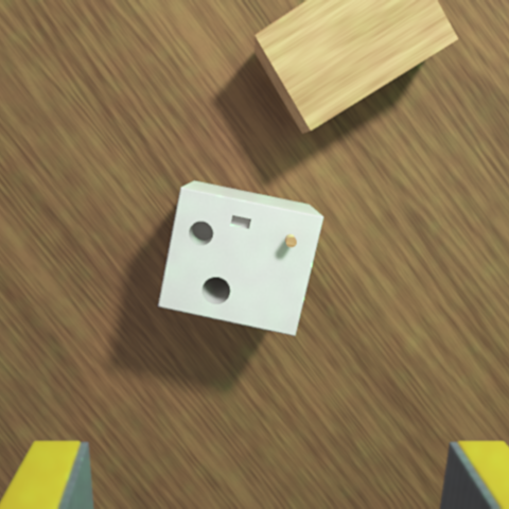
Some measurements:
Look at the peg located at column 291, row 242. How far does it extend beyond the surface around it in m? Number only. 0.009
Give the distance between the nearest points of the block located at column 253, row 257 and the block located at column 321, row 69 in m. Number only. 0.037
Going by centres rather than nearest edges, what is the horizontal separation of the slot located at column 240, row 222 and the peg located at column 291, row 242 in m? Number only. 0.023
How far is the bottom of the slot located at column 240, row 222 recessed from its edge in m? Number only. 0.004
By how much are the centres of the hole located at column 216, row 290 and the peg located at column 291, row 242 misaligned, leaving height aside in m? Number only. 0.041
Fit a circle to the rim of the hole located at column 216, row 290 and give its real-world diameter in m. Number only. 0.013
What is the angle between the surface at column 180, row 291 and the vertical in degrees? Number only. 90
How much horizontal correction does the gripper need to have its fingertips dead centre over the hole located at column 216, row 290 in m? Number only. 0.019
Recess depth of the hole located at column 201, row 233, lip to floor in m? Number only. 0.016
